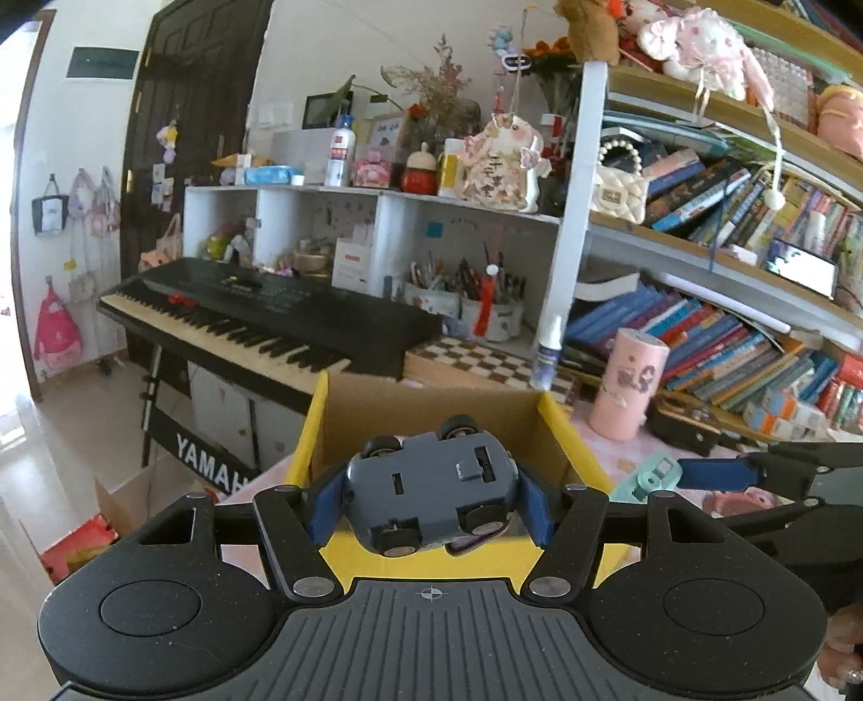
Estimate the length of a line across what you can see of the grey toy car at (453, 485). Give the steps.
Physical size ≈ 5.8 cm
Edges: (346, 515), (517, 468)
Size in the image = √((517 − 346)² + (515 − 468)²) = 177 px
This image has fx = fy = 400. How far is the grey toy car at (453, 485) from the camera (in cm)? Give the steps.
Distance = focal length × physical size ÷ size in the image = 400 × 5.8 ÷ 177 = 13.1 cm
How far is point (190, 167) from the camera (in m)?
1.35
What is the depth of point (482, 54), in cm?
79.5
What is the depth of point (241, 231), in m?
1.15
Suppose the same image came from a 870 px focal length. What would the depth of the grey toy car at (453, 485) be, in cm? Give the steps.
Distance = focal length × physical size ÷ size in the image = 870 × 5.8 ÷ 177 = 28.5 cm
